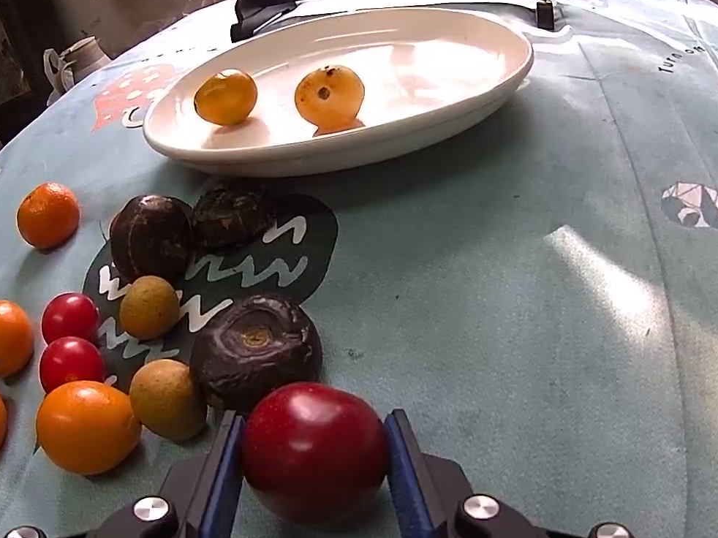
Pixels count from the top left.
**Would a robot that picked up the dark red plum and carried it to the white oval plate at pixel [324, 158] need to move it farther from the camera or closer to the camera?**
Farther.

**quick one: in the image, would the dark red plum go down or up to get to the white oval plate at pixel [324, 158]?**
Up.

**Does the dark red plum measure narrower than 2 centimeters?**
No.

